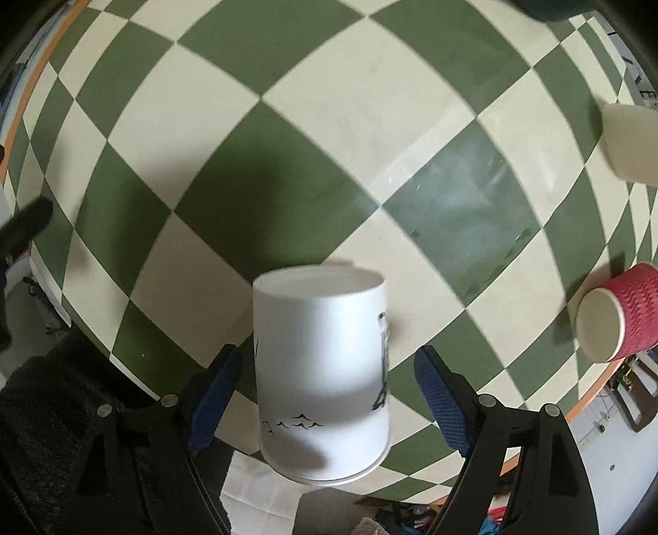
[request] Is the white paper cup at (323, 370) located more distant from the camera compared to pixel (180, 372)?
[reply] Nope
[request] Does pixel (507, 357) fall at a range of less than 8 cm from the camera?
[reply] Nope
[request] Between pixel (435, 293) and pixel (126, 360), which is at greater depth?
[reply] pixel (126, 360)
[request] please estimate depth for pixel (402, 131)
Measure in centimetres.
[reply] 11.2
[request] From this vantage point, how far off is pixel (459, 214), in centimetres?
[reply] 12.8
